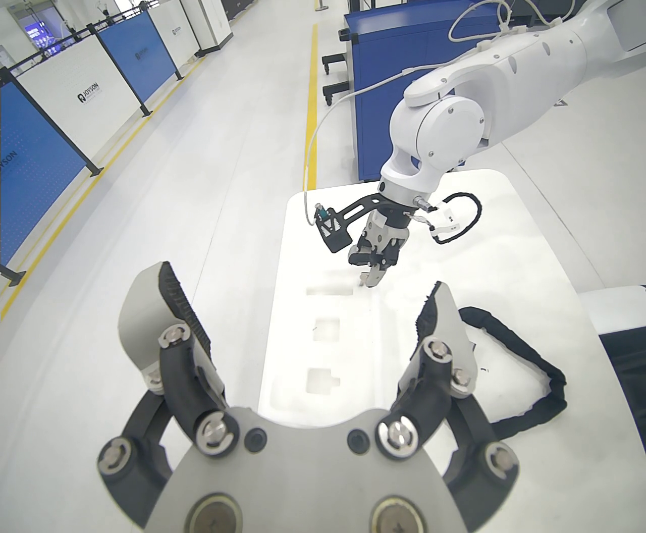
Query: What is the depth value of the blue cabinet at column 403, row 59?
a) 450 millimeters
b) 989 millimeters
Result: b
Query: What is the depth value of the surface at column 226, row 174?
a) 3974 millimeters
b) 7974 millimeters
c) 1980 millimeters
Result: c
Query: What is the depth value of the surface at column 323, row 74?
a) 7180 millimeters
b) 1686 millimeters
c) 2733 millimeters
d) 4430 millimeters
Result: c
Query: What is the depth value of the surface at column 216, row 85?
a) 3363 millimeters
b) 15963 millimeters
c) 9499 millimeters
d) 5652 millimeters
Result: a
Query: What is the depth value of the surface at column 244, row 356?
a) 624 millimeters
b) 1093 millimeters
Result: b
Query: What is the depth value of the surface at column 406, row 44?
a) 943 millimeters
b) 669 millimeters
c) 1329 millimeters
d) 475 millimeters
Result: a
